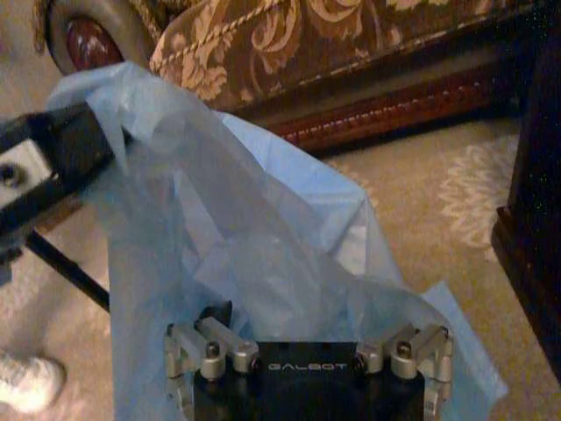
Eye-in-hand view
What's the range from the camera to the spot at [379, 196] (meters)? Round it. approximately 0.81 meters
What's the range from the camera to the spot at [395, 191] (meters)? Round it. approximately 0.80 meters
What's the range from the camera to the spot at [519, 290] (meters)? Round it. approximately 0.54 meters
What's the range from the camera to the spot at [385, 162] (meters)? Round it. approximately 0.89 meters
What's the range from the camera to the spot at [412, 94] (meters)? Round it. approximately 0.82 meters
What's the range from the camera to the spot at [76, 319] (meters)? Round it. approximately 0.86 meters
